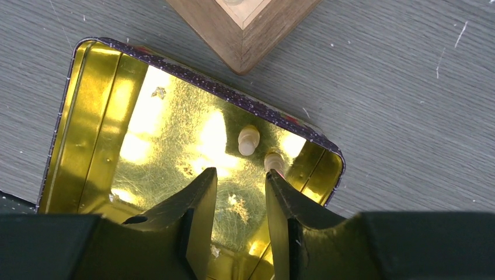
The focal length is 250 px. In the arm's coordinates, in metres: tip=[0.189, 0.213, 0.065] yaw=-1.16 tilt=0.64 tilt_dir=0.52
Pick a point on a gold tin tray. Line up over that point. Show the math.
Gold tin tray: pixel (152, 121)
Where the gripper would land: (242, 161)
Gap right in the picture ≈ -0.074 m
Gap up in the picture ≈ 0.022 m
Picture right, in the arm's axes = (cos(yaw), sin(yaw)) = (cos(-1.16), sin(-1.16)) = (0.399, -0.917)
Picture up, in the arm's axes = (-sin(yaw), cos(yaw)) = (0.917, 0.399)
Move = gap right × picture right + gap up × picture up = -0.074 × (0.399, -0.917) + 0.022 × (0.917, 0.399) = (-0.009, 0.077) m
New position = tip + move = (0.189, 0.213) + (-0.009, 0.077) = (0.180, 0.290) m
Length of the move = √((-0.009)² + 0.077²) = 0.078 m
Lined up before moving (within 0.02 m)? 0.078 ≥ 0.02, so no
